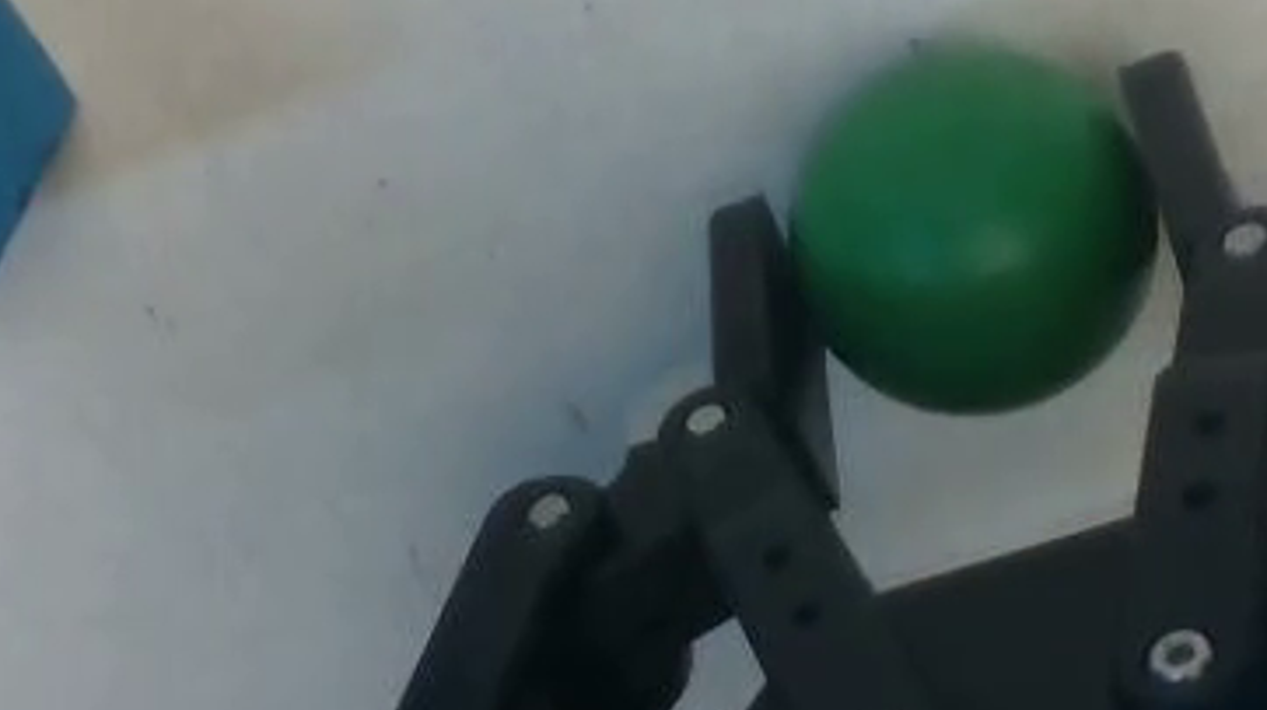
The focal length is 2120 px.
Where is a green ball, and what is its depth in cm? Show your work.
Position in the image: (974, 225)
Edges: (907, 64), (1039, 395)
Size in pixels = sqrt((1039 - 907)^2 + (395 - 64)^2) = 356 px
Actual size: about 4.1 cm
Distance from the camera = focal length * actual size / size in pixels = 2120 * 4.1 / 356 = 24.4 cm
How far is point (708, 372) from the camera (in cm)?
28.3
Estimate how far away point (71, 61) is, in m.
0.26
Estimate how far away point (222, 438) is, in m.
0.30
